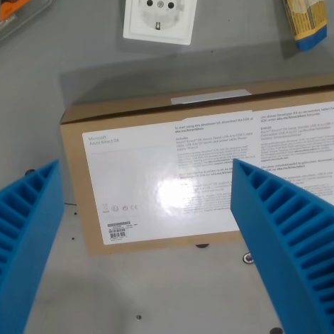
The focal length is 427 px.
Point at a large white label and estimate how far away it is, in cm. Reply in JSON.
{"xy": [199, 174], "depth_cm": 42.4}
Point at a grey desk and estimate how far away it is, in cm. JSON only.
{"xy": [1, 113], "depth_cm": 46.1}
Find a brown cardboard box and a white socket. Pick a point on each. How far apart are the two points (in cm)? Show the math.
Brown cardboard box: at (213, 171), depth ≈ 42.2 cm
White socket: at (160, 17), depth ≈ 38.7 cm
Gap in the image plane ≈ 14.9 cm
Depth gap = 42.2 - 38.7 = 3.5 cm
Total distance = √(gap in the image plane² + depth gap²) = √(14.9² + 3.5²) = 15.3 cm
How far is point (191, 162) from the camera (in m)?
0.418
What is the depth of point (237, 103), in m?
0.395
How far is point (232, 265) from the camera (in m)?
0.548
